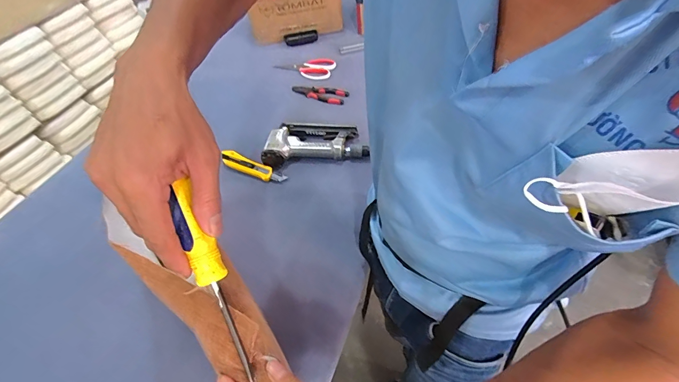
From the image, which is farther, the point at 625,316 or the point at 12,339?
the point at 12,339

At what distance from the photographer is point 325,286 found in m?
0.566

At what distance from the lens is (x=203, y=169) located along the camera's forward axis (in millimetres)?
256

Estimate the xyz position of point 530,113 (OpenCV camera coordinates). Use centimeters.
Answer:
(11.1, -4.5, 20.4)

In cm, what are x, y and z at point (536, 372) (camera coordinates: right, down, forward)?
(15.1, 13.9, 26.8)

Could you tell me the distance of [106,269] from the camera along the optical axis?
0.642 m

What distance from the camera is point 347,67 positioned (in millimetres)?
1018

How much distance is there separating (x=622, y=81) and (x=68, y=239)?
0.845m

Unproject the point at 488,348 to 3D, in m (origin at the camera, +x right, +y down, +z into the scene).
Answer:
(0.197, 0.208, 0.463)

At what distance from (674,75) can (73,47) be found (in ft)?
5.868

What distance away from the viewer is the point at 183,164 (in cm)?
25.0

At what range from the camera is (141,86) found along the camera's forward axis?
243mm

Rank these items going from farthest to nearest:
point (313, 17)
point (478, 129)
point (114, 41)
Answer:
point (114, 41)
point (313, 17)
point (478, 129)

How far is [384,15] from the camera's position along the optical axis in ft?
0.969

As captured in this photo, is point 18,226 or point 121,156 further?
point 18,226

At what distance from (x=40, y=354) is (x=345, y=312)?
477 millimetres

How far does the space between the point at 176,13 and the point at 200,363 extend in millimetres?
477

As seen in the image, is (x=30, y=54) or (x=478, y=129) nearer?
(x=478, y=129)

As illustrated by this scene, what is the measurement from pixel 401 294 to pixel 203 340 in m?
0.281

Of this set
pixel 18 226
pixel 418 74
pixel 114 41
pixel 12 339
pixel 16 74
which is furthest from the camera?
pixel 114 41

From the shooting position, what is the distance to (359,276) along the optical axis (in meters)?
0.587

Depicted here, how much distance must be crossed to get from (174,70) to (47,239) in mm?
642

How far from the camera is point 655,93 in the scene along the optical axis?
0.170 m
